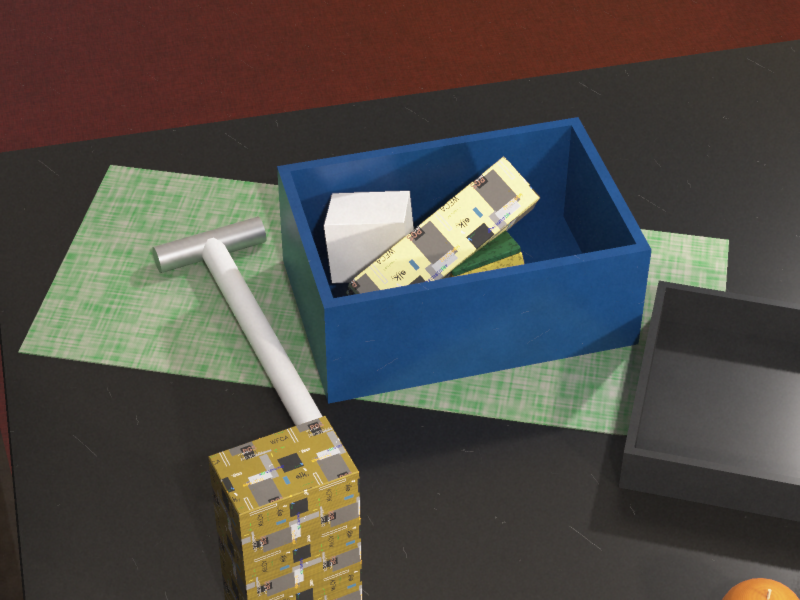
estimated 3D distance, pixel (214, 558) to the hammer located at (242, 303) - 0.3 metres.
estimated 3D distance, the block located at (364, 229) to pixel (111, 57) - 1.8 metres.
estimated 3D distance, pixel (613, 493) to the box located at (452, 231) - 0.3 metres.
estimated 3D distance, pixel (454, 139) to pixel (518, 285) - 0.2 metres.
